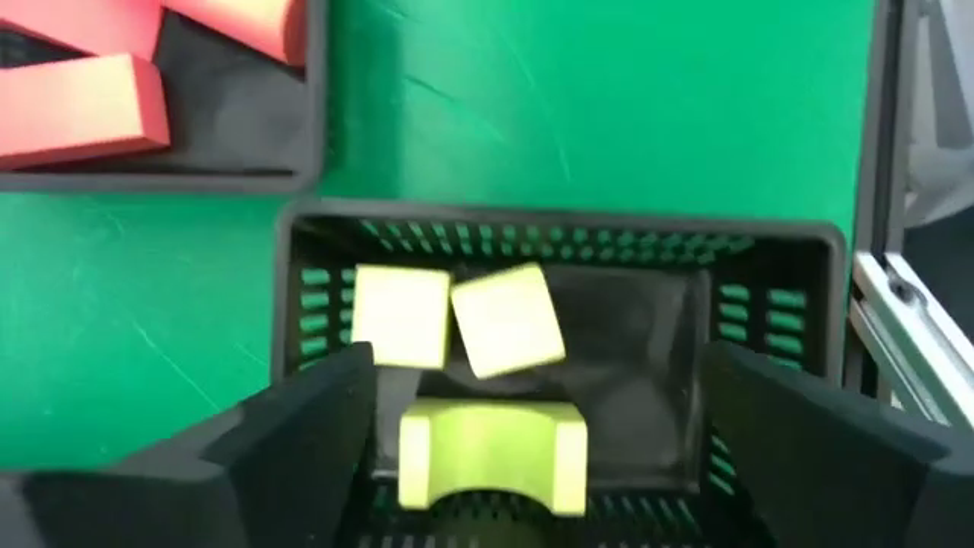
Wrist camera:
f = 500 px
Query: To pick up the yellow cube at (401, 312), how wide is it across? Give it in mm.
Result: 33 mm.
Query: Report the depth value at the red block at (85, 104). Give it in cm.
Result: 18.6 cm.
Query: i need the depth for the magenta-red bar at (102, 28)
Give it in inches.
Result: 7.3 in.
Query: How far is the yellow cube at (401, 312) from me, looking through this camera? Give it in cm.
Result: 17.6 cm.
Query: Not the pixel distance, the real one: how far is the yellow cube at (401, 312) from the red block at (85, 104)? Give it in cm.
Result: 14.6 cm.
